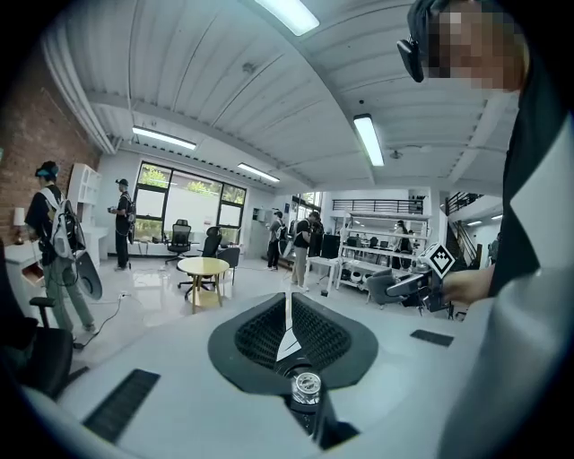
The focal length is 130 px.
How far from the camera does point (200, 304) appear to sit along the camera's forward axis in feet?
4.484

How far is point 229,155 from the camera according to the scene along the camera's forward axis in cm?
321.9

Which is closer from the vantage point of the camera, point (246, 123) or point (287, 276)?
point (246, 123)

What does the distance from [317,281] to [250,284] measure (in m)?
1.736

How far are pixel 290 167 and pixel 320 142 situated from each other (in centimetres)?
117.2

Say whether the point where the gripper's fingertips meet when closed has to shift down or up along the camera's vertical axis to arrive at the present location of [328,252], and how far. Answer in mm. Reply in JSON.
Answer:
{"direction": "down", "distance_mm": 483}

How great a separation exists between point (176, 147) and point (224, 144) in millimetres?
1690

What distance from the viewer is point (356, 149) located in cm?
229.3

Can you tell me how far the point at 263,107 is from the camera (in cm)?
159.5

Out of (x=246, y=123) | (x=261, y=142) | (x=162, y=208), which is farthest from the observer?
(x=162, y=208)

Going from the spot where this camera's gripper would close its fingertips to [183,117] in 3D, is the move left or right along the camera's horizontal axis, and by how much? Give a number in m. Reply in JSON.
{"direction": "left", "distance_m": 1.800}

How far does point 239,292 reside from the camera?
2.344 m

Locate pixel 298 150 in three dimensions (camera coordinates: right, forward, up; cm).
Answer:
(22.7, 272.2, 169.2)

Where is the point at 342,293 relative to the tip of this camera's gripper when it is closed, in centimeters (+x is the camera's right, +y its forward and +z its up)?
(125.0, 272.1, -148.7)

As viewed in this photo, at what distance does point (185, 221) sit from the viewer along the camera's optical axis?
3.298 meters

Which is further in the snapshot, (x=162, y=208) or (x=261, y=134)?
(x=162, y=208)

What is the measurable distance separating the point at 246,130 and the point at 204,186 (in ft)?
9.024

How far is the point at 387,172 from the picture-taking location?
9.543ft

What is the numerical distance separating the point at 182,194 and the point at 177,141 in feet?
7.251

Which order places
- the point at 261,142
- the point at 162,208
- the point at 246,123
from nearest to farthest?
the point at 246,123 → the point at 261,142 → the point at 162,208

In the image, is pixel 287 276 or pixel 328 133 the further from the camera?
pixel 287 276

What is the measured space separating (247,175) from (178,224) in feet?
9.112

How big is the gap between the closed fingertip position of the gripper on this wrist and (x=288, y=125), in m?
2.579

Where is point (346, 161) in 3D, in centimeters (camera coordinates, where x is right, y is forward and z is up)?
(138.8, 287.1, 155.2)

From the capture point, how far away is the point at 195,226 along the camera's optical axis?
3.922 m

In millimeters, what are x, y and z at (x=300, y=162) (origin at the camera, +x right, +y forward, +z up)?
(328, 3206, 1630)

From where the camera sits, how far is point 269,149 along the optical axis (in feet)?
9.228
